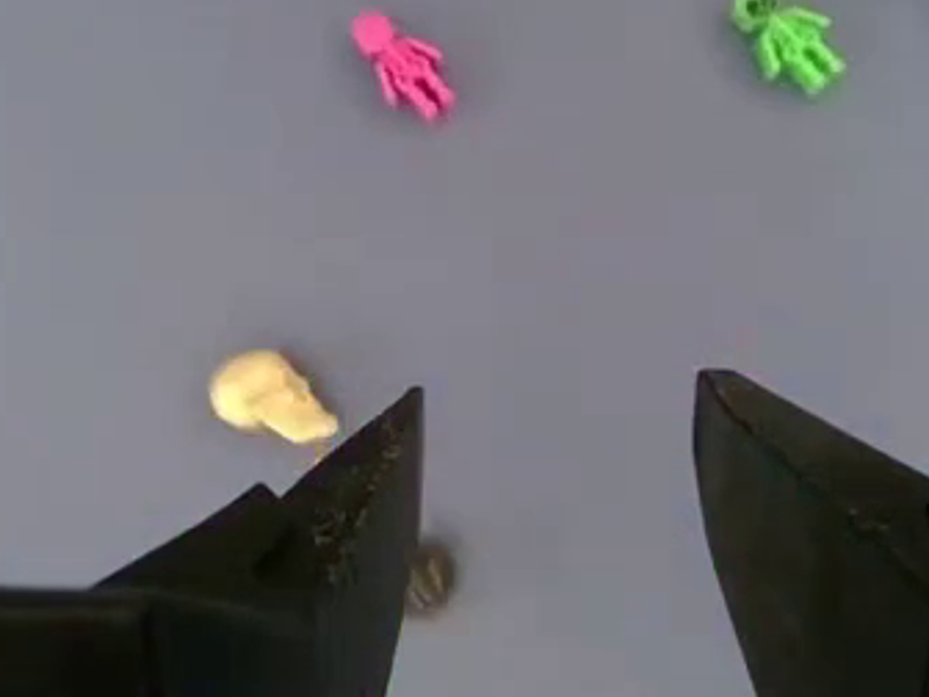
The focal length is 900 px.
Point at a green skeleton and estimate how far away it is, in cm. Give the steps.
Pixel: (789, 29)
Edges: (732, 9), (842, 74)
Apparent size = √((842 - 732)² + (74 - 9)²) = 128 px
True size ≈ 3.4 cm
Distance = focal length × true size / apparent size = 900 × 3.4 / 128 = 23.9 cm
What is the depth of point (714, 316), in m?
0.243
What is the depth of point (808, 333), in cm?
24.1
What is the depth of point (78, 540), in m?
0.244
